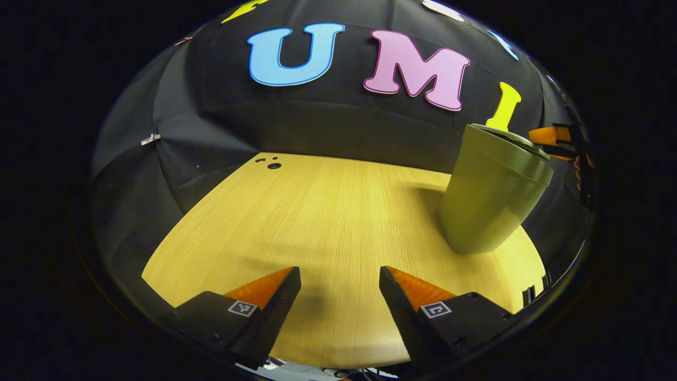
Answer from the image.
[request] How far off is the surface at (245, 142) from whoever took this picture?
[reply] ~620 millimetres
[request] Which is farther out, the surface at (479, 174) or the light wood-grain tabletop at (328, 223)?
[reply] the light wood-grain tabletop at (328, 223)
[request] Report the depth value at the surface at (376, 231).
[reply] ~375 millimetres
[request] Estimate the camera's range to the surface at (336, 198).
[reply] ~471 millimetres
[request] Which is more close to camera, the surface at (409, 283) or the surface at (310, 127)?
[reply] the surface at (409, 283)
